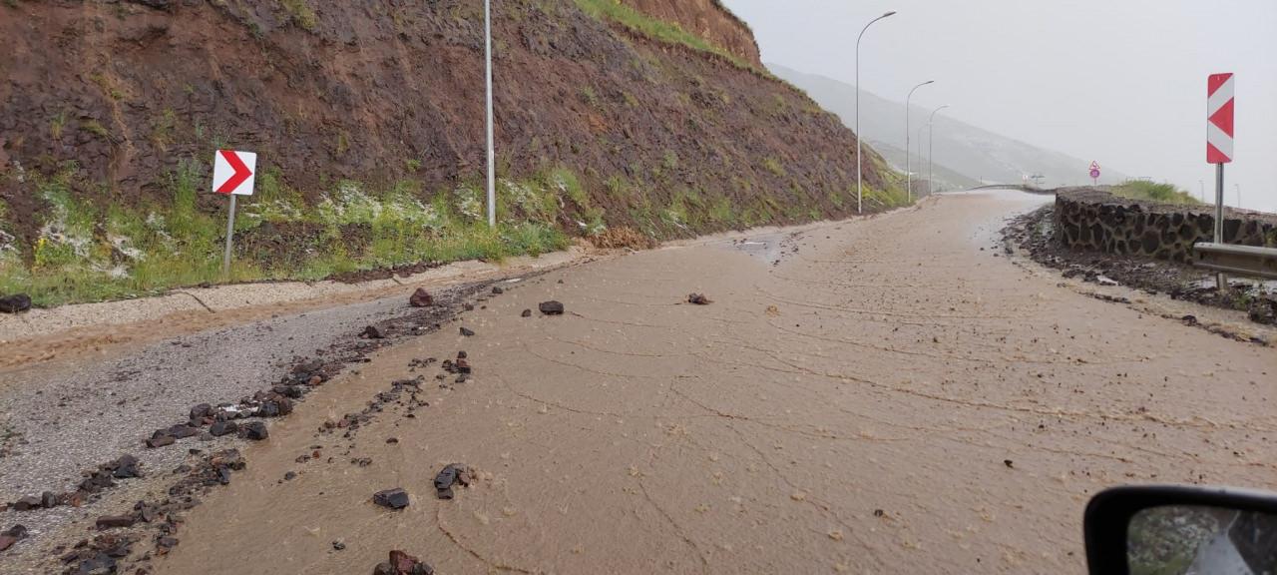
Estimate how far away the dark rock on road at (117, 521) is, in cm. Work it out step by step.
Edges: (95, 523), (135, 519)
Real size ≈ 17.5 cm
Size in the image = sqrt((135 - 95)^2 + (523 - 519)^2) = 40 px
Focal length ≈ 710 px
Depth = focal length * real size / size in the image = 710 * 17.5 / 40 = 310.6 cm
